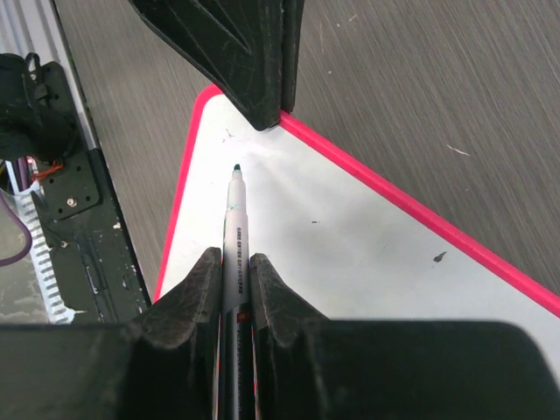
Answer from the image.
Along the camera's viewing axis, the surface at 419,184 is 41 cm out.
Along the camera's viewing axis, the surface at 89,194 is 44 cm out.
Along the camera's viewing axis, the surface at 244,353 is 11 cm out.
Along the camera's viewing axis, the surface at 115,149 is 45 cm out.
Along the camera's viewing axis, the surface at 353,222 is 19 cm out.
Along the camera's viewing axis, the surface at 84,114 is 46 cm out.
